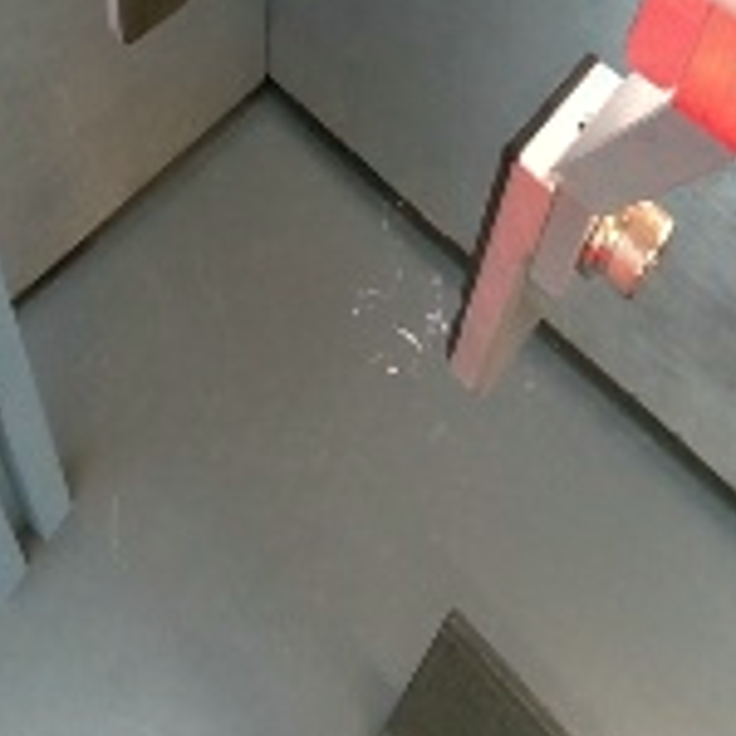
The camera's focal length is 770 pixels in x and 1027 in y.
**The spot at pixel 316,517 is how far from the camera? Give it in centimeters.**
30.4 cm

**Quick one: depth of the spot at pixel 46,610? Give it in centimeters.**
27.4 cm

**Which is at a greater distance from the camera, the spot at pixel 291,502 or the spot at pixel 198,164?**
the spot at pixel 198,164

**Please tell me the depth of the spot at pixel 218,350 as seen from the camera. Give it in centimeters.**
33.2 cm

